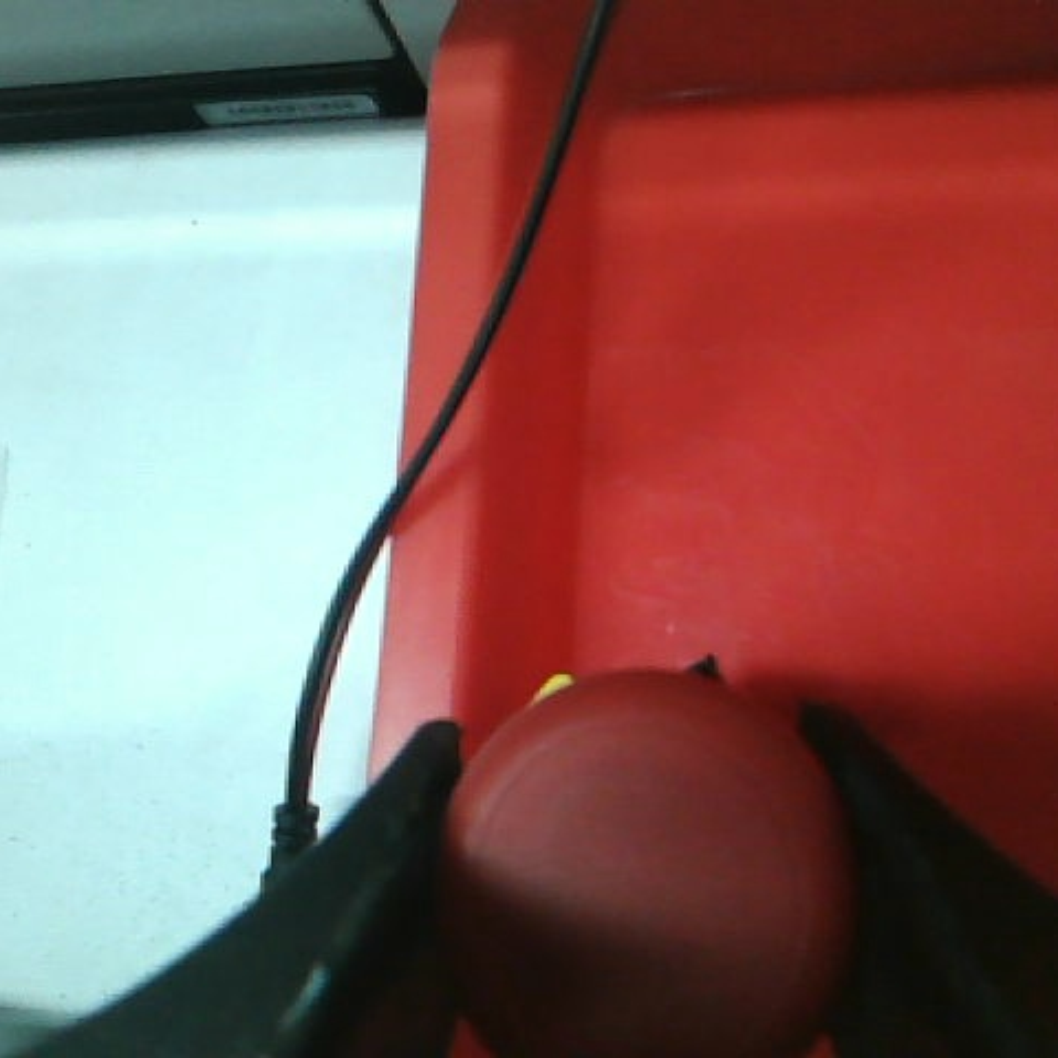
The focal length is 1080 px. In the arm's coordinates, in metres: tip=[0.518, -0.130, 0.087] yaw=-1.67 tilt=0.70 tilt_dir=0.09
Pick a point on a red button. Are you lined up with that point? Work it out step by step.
Red button: pixel (649, 860)
Spot straight below the gripper: (643, 798)
Offset right in the picture: about 0.005 m
Offset up in the picture: about -0.007 m
Picture right, in the arm's axes = (cos(yaw), sin(yaw)) = (cos(-1.67), sin(-1.67)) = (-0.099, -0.995)
Picture up, in the arm's axes = (-sin(yaw), cos(yaw)) = (0.995, -0.099)
Move = offset right * picture right + offset up * picture up = 0.005 * (-0.099, -0.995) + (-0.007) * (0.995, -0.099) = (-0.007, -0.004) m
Target = tip + move = (0.518, -0.130) + (-0.007, -0.004) = (0.511, -0.134) m
Distance to move = sqrt((-0.007)^2 + (-0.004)^2) = 0.008 m
Lined up (within 0.02 m)? 0.008 < 0.02, so yes
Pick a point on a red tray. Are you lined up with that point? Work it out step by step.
Red tray: pixel (981, 441)
Spot straight below the gripper: (643, 798)
Offset right in the picture: about 0.051 m
Offset up in the picture: about 0.059 m
Picture right, in the arm's axes = (cos(yaw), sin(yaw)) = (cos(-1.67), sin(-1.67)) = (-0.099, -0.995)
Picture up, in the arm's axes = (-sin(yaw), cos(yaw)) = (0.995, -0.099)
Move = offset right * picture right + offset up * picture up = 0.051 * (-0.099, -0.995) + 0.059 * (0.995, -0.099) = (0.054, -0.057) m
Target = tip + move = (0.518, -0.130) + (0.054, -0.057) = (0.572, -0.187) m
Distance to move = sqrt(0.054^2 + (-0.057)^2) = 0.079 m
Lined up (within 0.02 m)? 0.079 >= 0.02, so no
